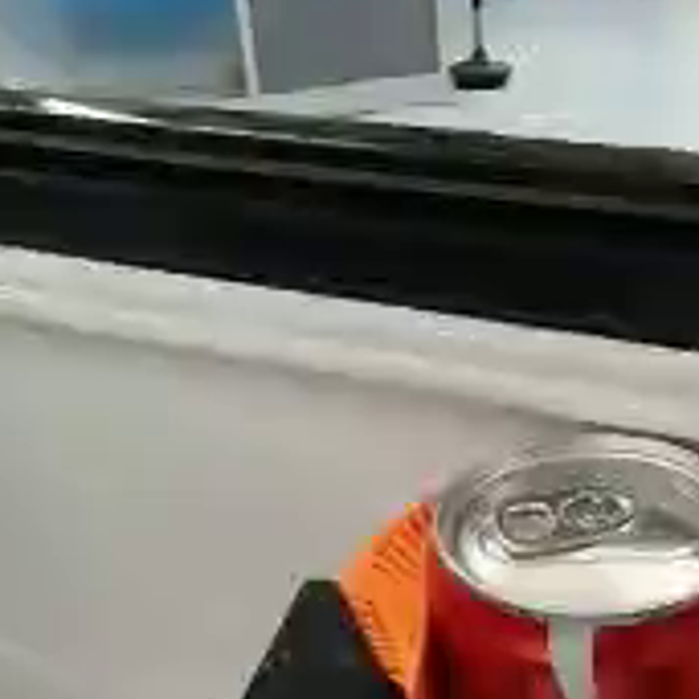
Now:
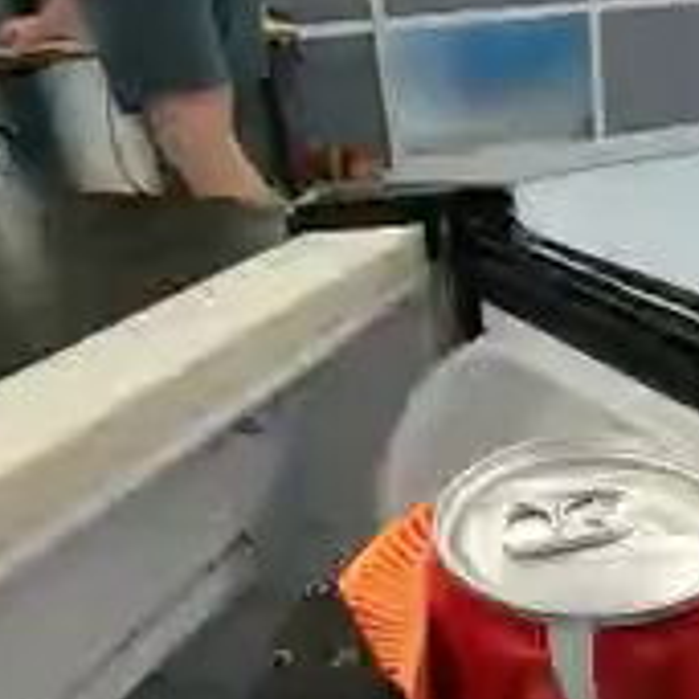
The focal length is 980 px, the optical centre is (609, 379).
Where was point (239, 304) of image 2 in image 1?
out of view
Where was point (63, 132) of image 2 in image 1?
out of view
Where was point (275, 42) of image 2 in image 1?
out of view
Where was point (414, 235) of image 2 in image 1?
out of view
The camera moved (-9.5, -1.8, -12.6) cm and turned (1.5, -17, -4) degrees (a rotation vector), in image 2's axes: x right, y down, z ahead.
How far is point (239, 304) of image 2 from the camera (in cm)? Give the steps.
In image 1: out of view, so can't triangulate
Depth by eye ~ 35.6 cm
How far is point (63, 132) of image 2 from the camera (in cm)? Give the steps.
In image 1: out of view, so can't triangulate
Depth by eye ~ 327.8 cm
